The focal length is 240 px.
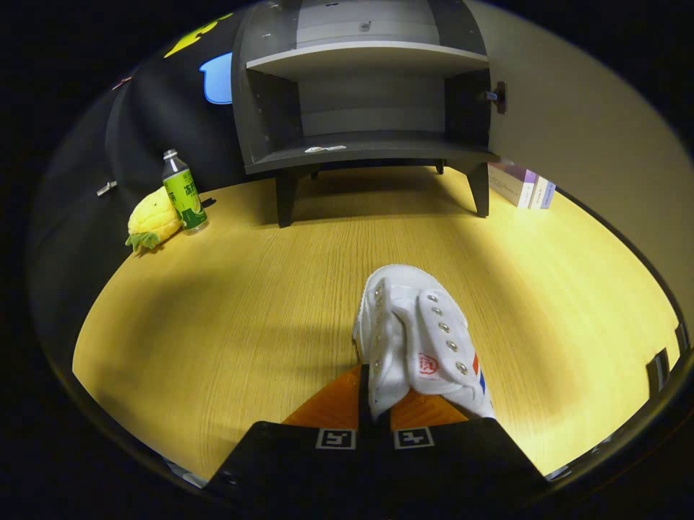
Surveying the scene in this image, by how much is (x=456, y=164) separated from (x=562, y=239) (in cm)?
23.3

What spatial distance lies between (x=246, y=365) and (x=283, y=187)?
0.943 ft

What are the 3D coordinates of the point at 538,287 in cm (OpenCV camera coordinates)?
(22.0, 3.5, 20.8)

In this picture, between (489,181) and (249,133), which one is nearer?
(249,133)

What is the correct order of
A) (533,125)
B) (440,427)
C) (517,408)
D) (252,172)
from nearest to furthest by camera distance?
(440,427)
(517,408)
(533,125)
(252,172)

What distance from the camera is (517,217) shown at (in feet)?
1.10

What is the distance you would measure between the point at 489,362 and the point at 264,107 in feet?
1.54

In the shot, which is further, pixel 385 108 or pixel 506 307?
pixel 385 108

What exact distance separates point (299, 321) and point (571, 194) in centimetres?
29.6

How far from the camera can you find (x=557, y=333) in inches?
6.19

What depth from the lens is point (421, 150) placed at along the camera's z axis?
0.27 m

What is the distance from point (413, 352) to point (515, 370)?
12.5cm

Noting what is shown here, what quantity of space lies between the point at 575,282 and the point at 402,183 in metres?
0.39

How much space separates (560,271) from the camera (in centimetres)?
22.0

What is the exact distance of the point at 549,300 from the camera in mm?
191

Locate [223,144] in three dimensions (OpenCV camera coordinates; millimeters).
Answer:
(-384, -398, 561)

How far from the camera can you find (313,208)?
403 millimetres

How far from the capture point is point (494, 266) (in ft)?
0.81

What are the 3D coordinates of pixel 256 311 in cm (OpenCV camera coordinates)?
(-9.8, 6.1, 23.5)

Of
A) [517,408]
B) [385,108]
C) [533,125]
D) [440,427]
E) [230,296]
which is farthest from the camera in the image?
[385,108]

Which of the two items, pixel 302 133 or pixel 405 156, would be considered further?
pixel 302 133

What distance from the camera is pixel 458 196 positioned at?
40.5cm

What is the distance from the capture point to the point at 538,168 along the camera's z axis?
17.0cm
